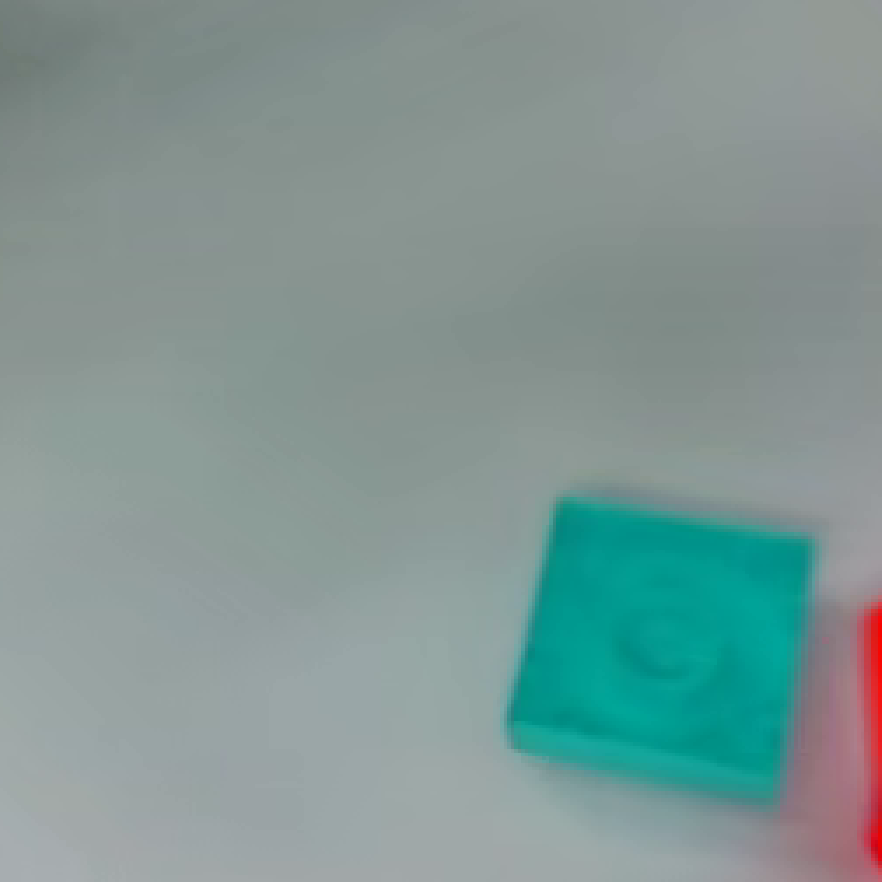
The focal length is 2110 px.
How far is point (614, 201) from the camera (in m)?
0.302
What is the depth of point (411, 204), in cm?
30.9
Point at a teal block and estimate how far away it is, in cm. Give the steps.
Position in the image: (666, 645)
Edge pixels: (531, 627), (800, 672)
Size in pixels = sqrt((800 - 531)**2 + (672 - 627)**2) = 273 px
Physical size ~ 3.2 cm
Distance = focal length * physical size / size in pixels = 2110 * 3.2 / 273 = 24.7 cm
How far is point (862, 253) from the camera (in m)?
0.290
